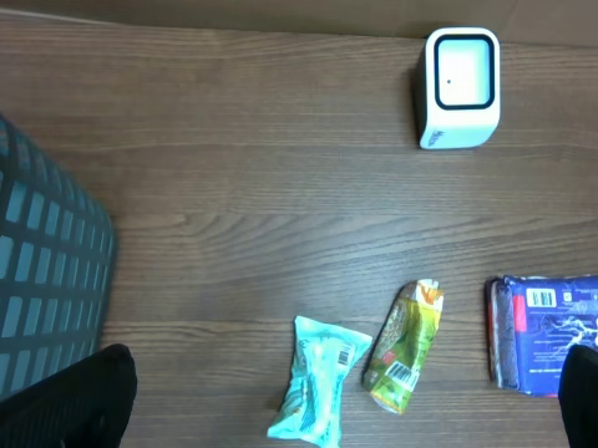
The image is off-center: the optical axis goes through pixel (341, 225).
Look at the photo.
How many millimeters is the white barcode scanner from the camera along each axis? The axes are x right, y down, z forward; give signed x, y, z.
=> (132, -172, 466)
